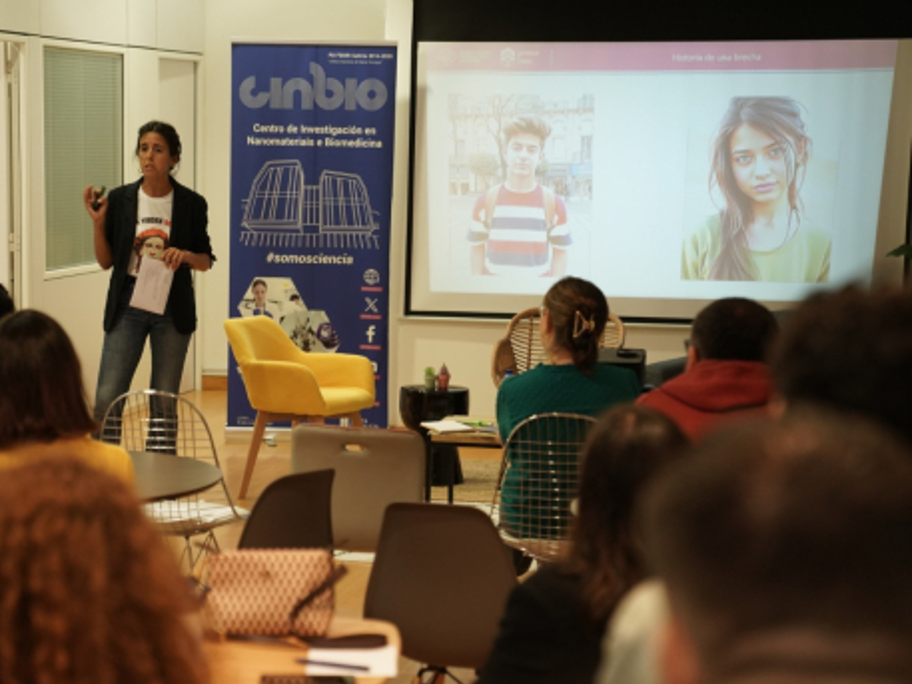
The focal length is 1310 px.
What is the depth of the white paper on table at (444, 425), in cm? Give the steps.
Opposite edges: (421, 426), (468, 424)
Actual size ~ 19.4 cm
Size in the image = sqrt((468 - 421)**2 + (426 - 424)**2) = 47 px
Distance = focal length * actual size / size in the image = 1310 * 19.4 / 47 = 540.7 cm
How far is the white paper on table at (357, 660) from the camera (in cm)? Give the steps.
Opposite edges: (306, 660), (398, 660)
Actual size ~ 17.3 cm
Size in the image = 398 - 306 = 92 px
Distance = focal length * actual size / size in the image = 1310 * 17.3 / 92 = 246.3 cm
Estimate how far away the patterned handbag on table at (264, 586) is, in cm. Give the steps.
Opposite edges: (202, 574), (344, 574)
Actual size ~ 27.5 cm
Size in the image = 344 - 202 = 142 px
Distance = focal length * actual size / size in the image = 1310 * 27.5 / 142 = 253.7 cm
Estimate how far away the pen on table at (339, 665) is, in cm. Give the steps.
Opposite edges: (299, 661), (369, 669)
Actual size ~ 13.1 cm
Size in the image = sqrt((369 - 299)**2 + (669 - 661)**2) = 70 px
Distance = focal length * actual size / size in the image = 1310 * 13.1 / 70 = 245.2 cm
